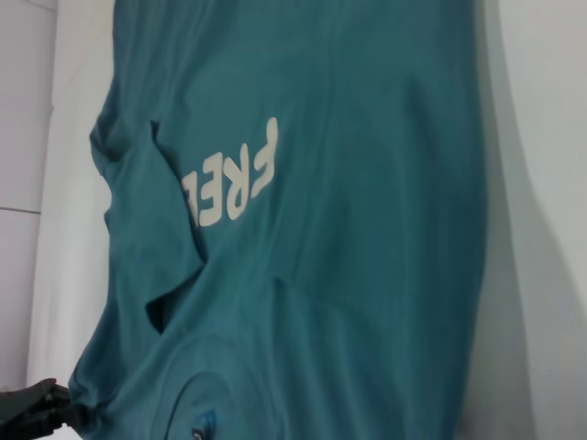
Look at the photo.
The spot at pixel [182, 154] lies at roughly 46.1 cm from the camera.
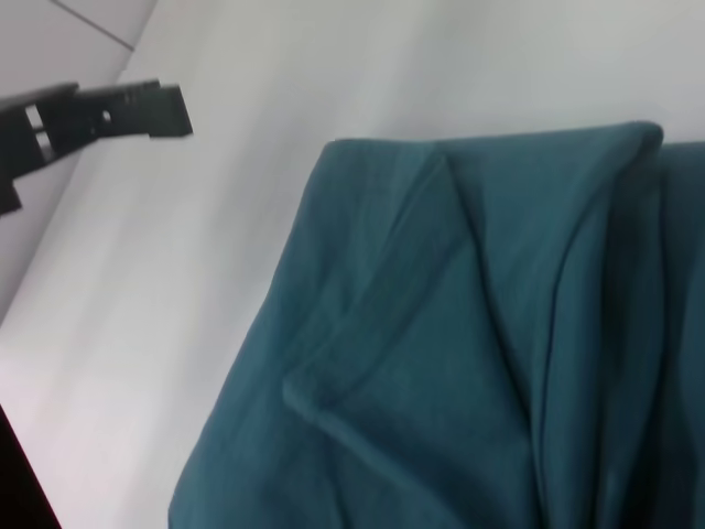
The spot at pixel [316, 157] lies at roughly 40.2 cm from the camera.
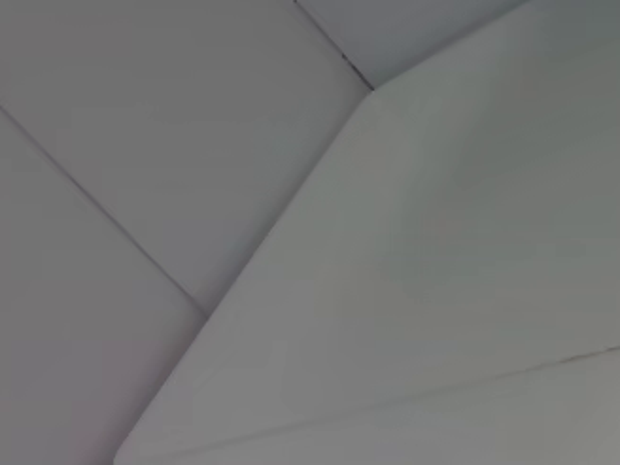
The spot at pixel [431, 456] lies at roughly 66.0 cm from the camera.
